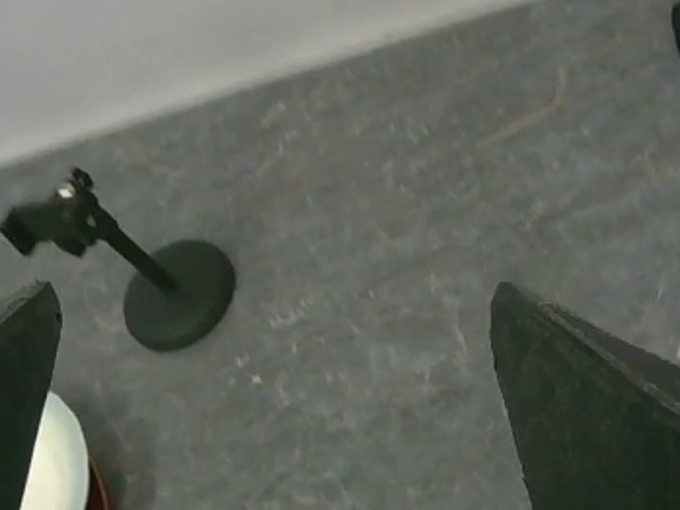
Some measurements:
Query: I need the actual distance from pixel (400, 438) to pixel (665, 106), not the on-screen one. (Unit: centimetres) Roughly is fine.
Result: 34 cm.
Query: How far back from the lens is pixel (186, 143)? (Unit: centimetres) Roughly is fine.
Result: 82 cm.
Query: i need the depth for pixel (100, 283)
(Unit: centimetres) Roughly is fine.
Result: 76 cm.
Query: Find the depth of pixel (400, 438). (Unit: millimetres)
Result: 563 mm.
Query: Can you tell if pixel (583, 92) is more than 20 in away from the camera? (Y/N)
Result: Y.
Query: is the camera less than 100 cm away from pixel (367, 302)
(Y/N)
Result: Y.
